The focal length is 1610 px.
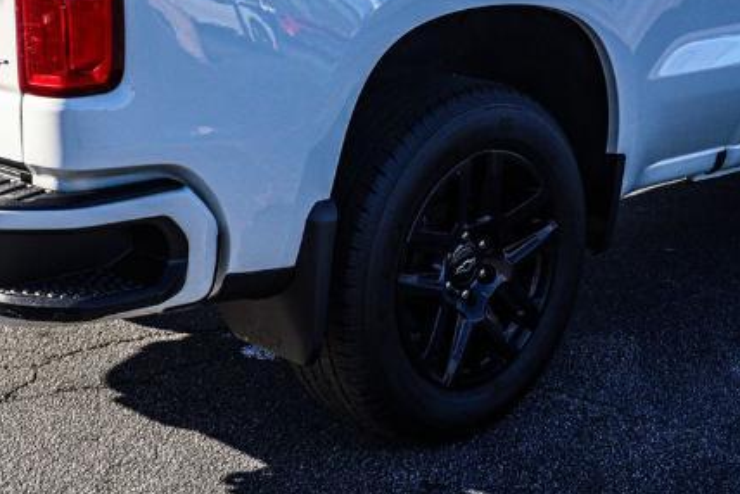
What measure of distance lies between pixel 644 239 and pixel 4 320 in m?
3.08

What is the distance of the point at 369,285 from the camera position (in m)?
3.52

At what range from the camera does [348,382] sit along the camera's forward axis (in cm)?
362

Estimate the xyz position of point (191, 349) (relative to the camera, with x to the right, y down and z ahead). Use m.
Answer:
(-0.50, 0.28, 4.53)

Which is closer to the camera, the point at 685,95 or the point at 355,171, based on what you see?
the point at 355,171

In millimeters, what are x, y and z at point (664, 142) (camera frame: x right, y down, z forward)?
(797, -283, 4328)

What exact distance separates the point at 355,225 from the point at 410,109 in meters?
0.31

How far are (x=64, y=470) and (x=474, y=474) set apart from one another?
0.95m

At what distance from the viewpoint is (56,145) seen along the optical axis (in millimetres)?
3025

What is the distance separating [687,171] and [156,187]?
6.19 feet

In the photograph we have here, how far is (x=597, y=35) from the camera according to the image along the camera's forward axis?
399 cm

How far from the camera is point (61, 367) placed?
440 cm

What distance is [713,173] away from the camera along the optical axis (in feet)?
15.3

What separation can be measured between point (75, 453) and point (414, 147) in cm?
110

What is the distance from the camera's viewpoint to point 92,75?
9.91 ft

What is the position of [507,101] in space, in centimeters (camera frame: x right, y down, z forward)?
(32, -34, 377)

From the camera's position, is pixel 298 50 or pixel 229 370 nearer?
pixel 298 50

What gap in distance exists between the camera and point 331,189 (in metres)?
3.47

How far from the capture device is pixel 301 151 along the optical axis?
335 cm

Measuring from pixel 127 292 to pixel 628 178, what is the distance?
5.33 feet
